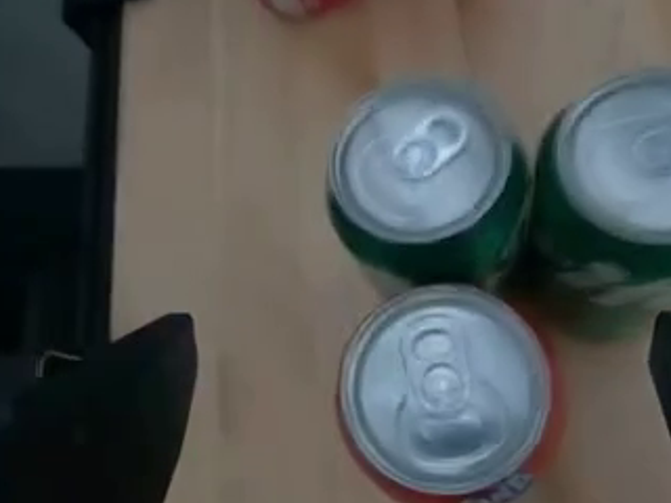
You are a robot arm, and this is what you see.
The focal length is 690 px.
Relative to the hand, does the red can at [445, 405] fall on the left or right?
I'd say right.
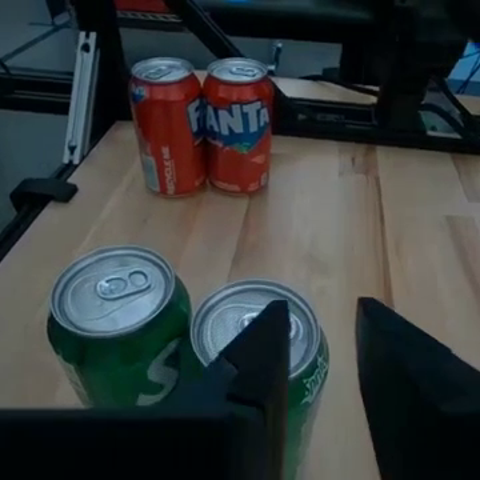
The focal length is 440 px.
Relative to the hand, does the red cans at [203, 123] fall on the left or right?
I'd say left.
